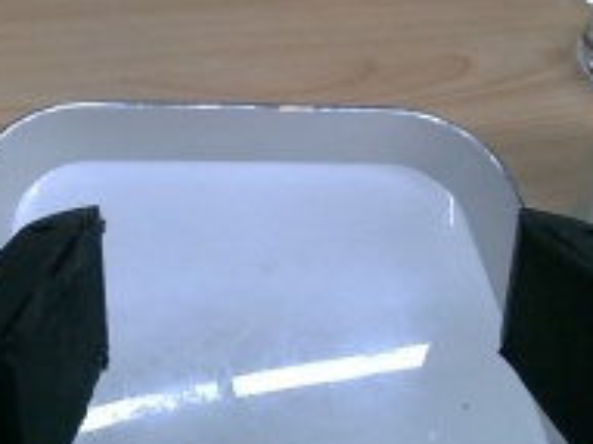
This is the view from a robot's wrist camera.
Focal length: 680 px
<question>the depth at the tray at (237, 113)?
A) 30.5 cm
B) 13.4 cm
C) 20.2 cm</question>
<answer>C</answer>
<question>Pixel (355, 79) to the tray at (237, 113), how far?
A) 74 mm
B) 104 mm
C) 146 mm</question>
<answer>A</answer>
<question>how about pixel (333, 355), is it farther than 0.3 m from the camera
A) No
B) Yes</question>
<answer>A</answer>
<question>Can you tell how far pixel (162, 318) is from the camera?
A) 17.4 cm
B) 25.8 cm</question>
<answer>A</answer>
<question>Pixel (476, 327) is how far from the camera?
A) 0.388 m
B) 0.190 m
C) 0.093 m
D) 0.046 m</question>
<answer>B</answer>
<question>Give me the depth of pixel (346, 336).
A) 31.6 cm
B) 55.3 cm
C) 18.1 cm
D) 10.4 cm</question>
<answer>C</answer>
